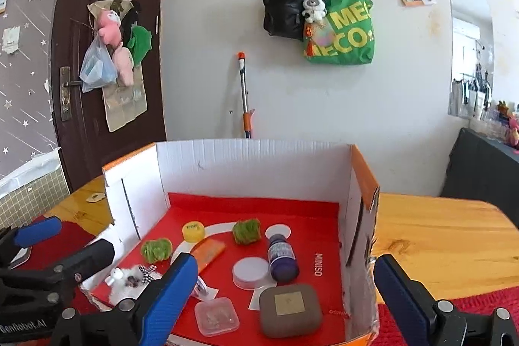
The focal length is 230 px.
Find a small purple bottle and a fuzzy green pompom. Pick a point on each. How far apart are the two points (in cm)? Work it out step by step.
Small purple bottle: at (281, 254), depth ≈ 21.7 cm
Fuzzy green pompom: at (158, 250), depth ≈ 22.6 cm
Offset across the image ≈ 13.5 cm
Depth offset = 22.6 - 21.7 = 0.9 cm
Total distance = sqrt(offset across the image^2 + depth offset^2) = sqrt(13.5^2 + 0.9^2) = 13.5 cm
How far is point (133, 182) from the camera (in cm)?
25.8
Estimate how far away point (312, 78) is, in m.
1.085
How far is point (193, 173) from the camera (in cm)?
31.5
